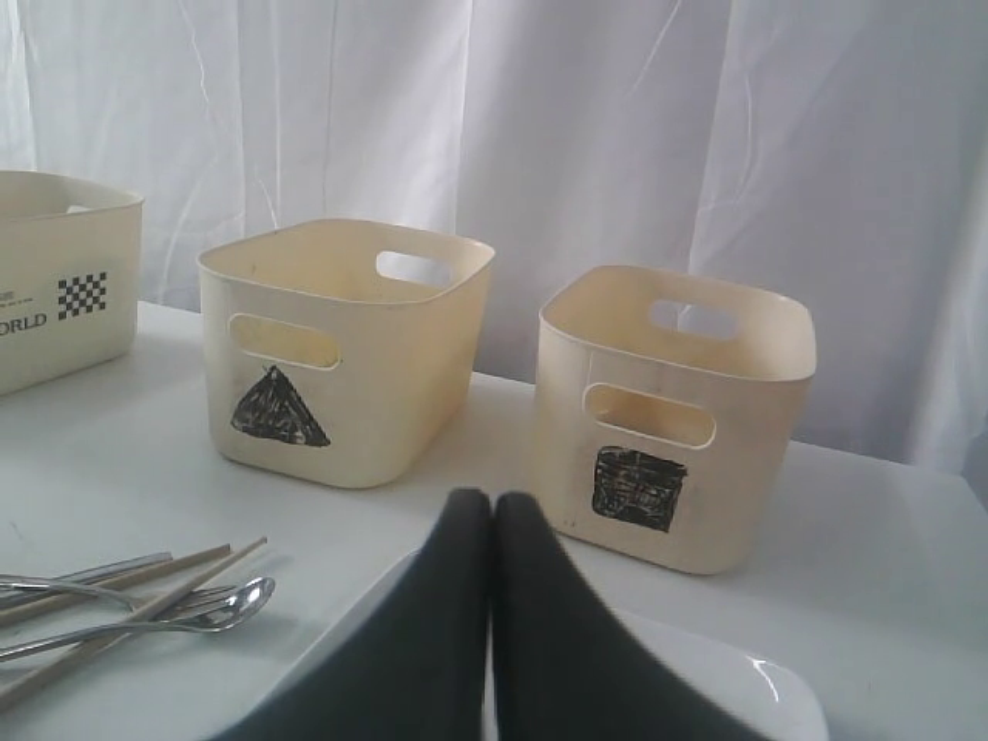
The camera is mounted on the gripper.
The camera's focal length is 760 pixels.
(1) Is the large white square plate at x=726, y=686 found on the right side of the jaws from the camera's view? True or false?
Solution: true
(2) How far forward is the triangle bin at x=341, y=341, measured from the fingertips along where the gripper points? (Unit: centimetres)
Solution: 35.9 cm
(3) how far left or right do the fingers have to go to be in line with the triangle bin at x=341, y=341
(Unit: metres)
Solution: 0.092 m to the left
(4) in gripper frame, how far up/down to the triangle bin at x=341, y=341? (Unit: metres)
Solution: 0.103 m down
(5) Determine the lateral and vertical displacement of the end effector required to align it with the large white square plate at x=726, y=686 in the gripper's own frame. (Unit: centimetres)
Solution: 12.8 cm to the right and 24.5 cm down
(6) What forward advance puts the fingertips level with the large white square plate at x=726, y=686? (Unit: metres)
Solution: 0.215 m
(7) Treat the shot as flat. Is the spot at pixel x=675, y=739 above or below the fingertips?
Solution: below
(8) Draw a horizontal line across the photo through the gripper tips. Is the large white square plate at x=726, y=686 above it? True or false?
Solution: false
